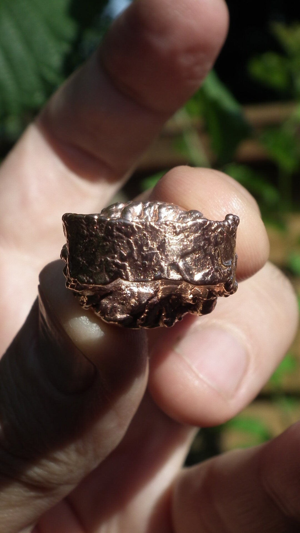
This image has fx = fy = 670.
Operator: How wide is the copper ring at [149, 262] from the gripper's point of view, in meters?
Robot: My estimate is 0.022 meters.
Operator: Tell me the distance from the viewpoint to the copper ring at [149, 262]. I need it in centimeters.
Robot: About 8.4 centimeters.
